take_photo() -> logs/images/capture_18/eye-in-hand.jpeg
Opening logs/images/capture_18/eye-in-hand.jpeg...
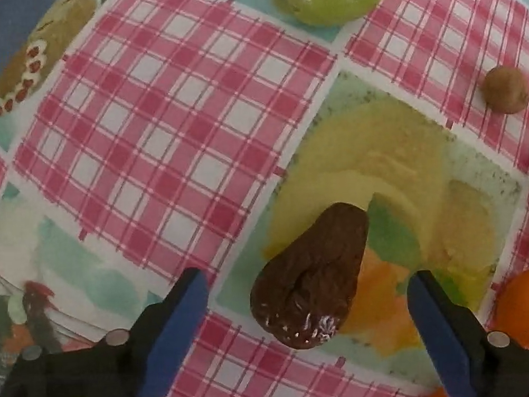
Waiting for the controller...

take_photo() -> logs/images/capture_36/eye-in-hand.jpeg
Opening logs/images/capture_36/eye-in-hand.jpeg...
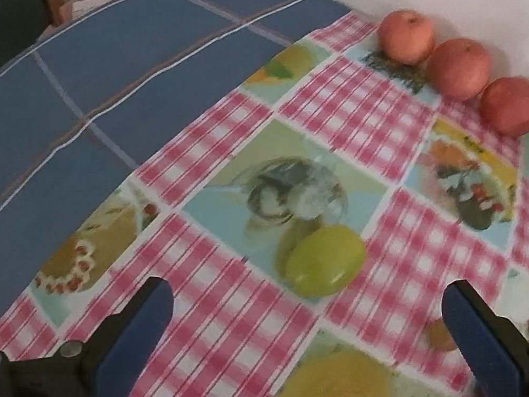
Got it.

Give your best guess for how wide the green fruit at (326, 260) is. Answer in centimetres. About 4.9 cm.
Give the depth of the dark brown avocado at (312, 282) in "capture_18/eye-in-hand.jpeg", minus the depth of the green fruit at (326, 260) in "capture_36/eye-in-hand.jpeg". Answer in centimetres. -8.2 cm.
